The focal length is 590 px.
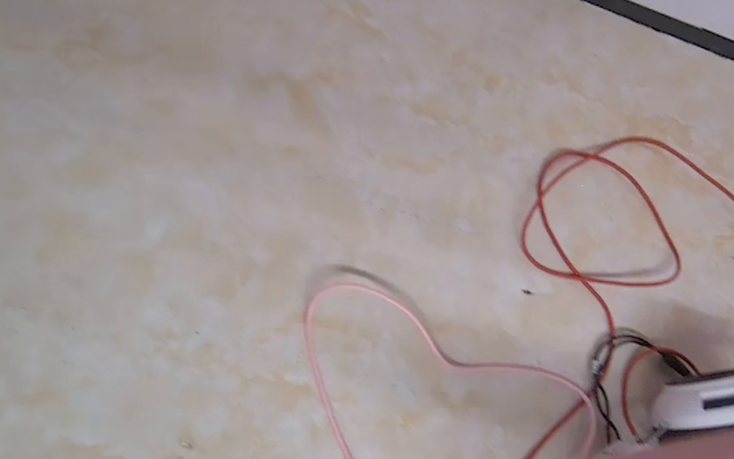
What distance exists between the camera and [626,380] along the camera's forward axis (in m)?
0.492

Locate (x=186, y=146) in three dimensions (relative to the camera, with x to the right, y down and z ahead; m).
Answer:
(-0.139, -0.058, 0.467)

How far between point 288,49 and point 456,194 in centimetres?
18.2

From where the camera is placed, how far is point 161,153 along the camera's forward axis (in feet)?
1.512

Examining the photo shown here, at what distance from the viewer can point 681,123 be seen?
1.924ft

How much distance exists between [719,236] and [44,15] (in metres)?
0.614

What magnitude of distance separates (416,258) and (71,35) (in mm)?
314

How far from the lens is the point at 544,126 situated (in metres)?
0.549

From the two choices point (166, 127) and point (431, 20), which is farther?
point (431, 20)

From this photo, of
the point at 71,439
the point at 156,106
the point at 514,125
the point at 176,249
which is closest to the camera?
the point at 71,439

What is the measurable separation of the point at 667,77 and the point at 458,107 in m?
0.233

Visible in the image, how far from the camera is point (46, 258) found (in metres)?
0.420

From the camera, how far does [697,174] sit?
22.59 inches

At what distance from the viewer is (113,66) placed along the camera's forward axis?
47.3 centimetres

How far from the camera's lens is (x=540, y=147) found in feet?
1.775

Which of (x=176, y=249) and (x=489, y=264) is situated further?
(x=489, y=264)

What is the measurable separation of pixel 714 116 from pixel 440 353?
0.379m

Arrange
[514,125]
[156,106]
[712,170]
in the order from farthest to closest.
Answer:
1. [712,170]
2. [514,125]
3. [156,106]

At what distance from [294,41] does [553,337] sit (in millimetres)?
321

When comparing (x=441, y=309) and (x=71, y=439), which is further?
(x=441, y=309)

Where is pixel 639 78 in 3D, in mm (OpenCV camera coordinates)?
(270, -137, 591)

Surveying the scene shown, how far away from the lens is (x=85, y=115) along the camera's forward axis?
0.456m

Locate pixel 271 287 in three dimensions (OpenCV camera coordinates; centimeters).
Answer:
(-7.2, 4.3, 44.9)
